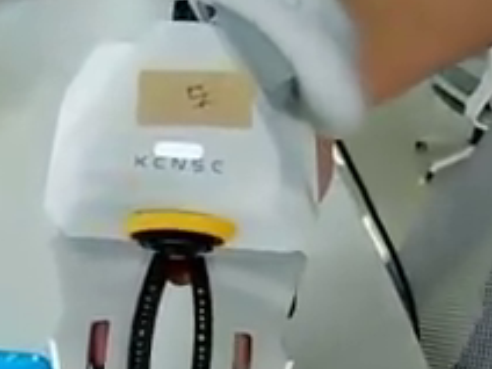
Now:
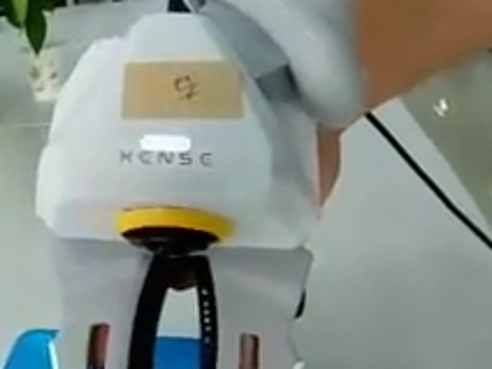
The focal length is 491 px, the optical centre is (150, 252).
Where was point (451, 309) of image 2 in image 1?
[303, 316]
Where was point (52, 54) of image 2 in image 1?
out of view
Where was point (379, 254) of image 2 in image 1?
hidden
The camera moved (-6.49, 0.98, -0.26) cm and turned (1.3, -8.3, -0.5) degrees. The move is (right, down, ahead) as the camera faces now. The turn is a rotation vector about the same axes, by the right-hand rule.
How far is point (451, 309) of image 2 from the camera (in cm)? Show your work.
Same point in image 1: (303, 316)
Lens distortion: too large to triangulate
Depth by eye ≈ 29.2 cm
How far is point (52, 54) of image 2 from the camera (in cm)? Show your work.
Same point in image 1: out of view, so can't triangulate
Depth by eye ≈ 65.6 cm
